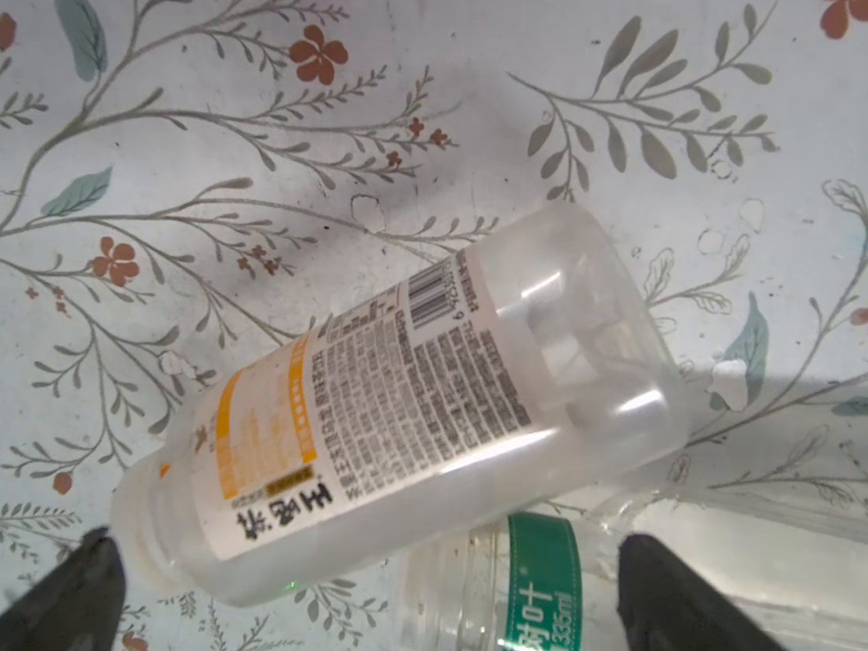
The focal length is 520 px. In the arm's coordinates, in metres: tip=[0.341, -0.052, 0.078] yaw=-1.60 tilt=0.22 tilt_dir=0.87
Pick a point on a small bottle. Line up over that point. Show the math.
Small bottle: pixel (487, 391)
Spot straight below the gripper: (388, 494)
Gap right in the image ≈ 0.019 m
Gap up in the image ≈ 0.024 m
Image right, in the arm's axes = (cos(yaw), sin(yaw)) = (cos(-1.60), sin(-1.60)) = (-0.029, -1.000)
Image up, in the arm's axes = (-sin(yaw), cos(yaw)) = (1.000, -0.029)
Move = gap right × image right + gap up × image up = 0.019 × (-0.029, -1.000) + 0.024 × (1.000, -0.029) = (0.023, -0.020) m
Target = tip + move = (0.341, -0.052) + (0.023, -0.020) = (0.364, -0.072) m
Distance to move = √(0.023² + (-0.020)²) = 0.030 m
Lined up before moving (within 0.02 m)? 0.030 ≥ 0.02, so no
